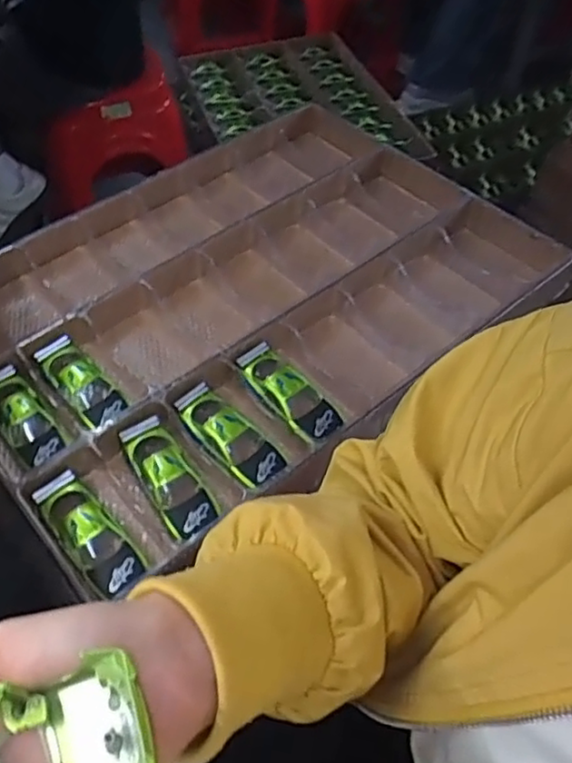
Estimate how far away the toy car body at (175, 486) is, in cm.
63.2
